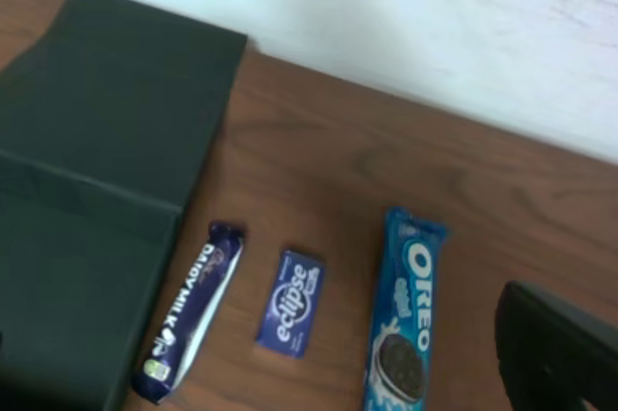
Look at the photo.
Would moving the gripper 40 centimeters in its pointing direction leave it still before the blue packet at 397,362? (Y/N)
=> N.
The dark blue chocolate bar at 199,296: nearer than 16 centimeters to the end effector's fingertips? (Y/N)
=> N.
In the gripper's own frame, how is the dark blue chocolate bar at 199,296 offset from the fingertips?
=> Left: 3.0 centimeters, down: 21.9 centimeters, forward: 25.1 centimeters.
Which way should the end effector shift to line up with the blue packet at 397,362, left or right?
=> right
